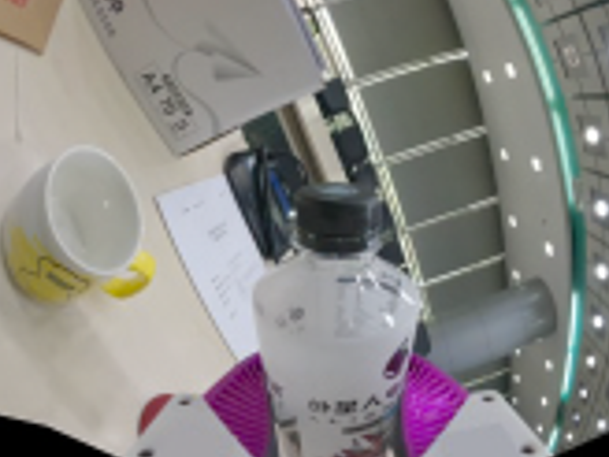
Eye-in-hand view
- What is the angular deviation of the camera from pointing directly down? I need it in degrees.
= 75
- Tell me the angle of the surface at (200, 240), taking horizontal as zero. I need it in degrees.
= 0
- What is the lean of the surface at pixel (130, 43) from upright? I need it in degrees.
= 1
